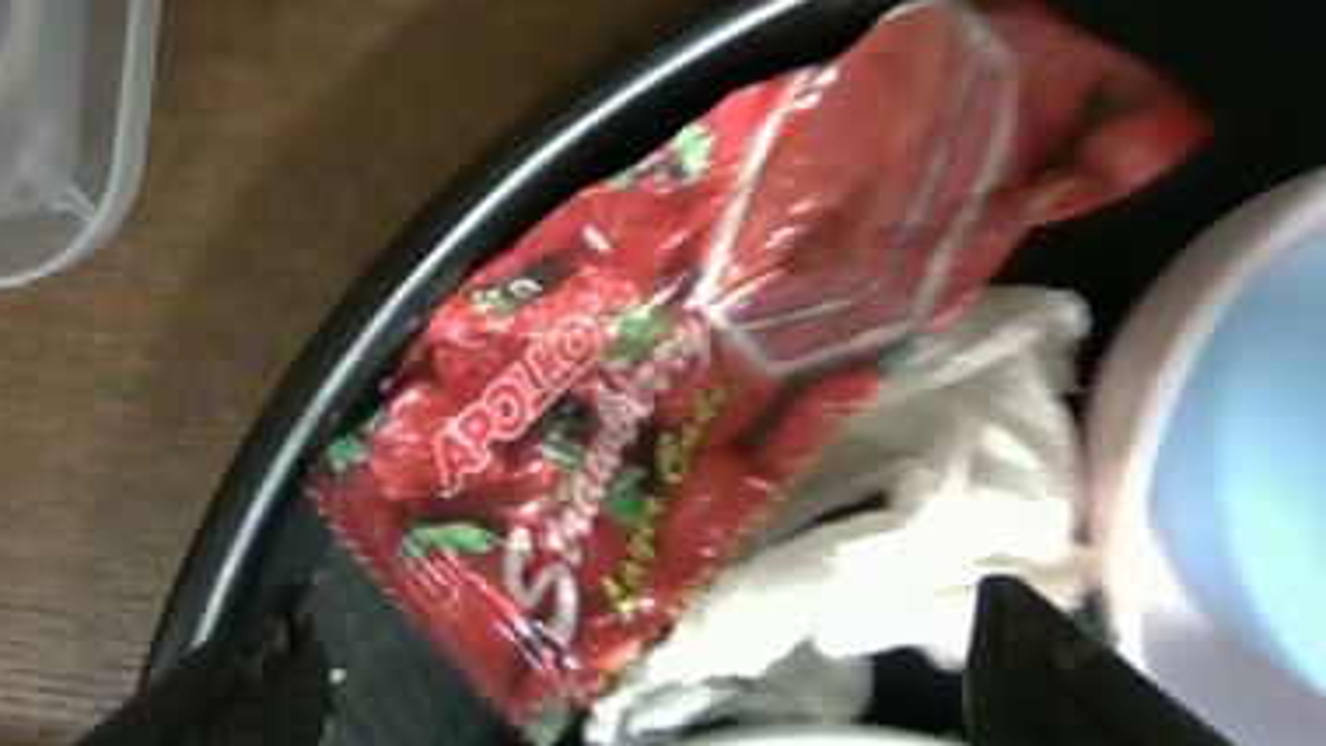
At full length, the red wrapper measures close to 131 millimetres.
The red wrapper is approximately 49 millimetres in width.
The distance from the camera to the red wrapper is 176 millimetres.
